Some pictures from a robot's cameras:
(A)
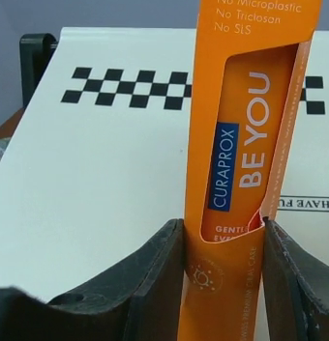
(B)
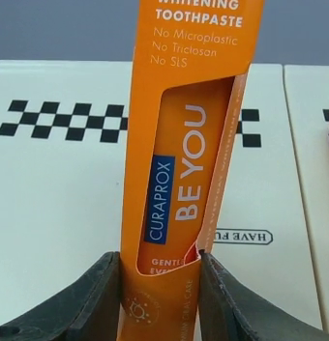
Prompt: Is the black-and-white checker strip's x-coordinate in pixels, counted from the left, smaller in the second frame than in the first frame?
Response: yes

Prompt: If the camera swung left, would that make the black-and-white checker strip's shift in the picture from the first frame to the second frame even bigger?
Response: no

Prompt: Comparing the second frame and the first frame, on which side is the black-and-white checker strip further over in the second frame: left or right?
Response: left

